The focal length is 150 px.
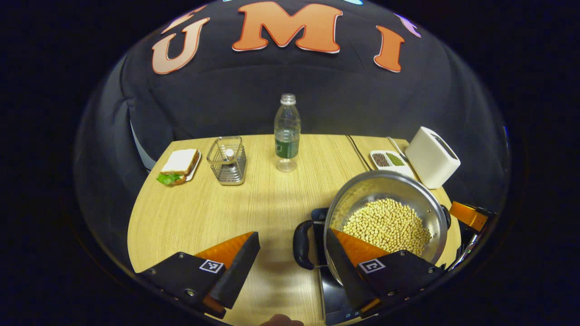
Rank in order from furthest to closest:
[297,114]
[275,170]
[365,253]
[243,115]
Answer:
[243,115], [275,170], [297,114], [365,253]

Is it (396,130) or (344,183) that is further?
(396,130)

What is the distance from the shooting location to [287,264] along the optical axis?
0.658 ft

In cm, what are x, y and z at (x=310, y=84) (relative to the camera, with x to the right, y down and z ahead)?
(6.9, -30.1, 40.7)

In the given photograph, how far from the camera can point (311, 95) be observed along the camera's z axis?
1.437 ft

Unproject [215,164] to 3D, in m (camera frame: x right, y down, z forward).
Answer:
(-0.151, -0.003, 0.267)

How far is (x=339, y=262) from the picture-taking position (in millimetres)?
86

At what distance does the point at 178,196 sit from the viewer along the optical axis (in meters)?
0.28

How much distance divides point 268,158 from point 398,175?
32.5 cm

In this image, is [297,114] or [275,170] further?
[275,170]

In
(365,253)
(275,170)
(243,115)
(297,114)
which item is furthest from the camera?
(243,115)

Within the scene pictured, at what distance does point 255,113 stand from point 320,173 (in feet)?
1.09

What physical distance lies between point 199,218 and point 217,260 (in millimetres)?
232

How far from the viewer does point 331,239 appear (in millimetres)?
117

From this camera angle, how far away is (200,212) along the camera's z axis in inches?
10.28

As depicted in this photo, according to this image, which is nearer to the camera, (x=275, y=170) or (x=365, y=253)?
(x=365, y=253)

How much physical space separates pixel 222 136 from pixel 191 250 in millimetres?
494

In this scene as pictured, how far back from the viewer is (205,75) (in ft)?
1.08

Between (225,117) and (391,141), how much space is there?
2.249 ft

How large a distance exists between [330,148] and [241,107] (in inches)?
13.69

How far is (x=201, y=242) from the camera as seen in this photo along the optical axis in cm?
21.1

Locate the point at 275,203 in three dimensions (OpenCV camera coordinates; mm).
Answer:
(-31, 92, 298)

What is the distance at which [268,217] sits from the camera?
27.2cm
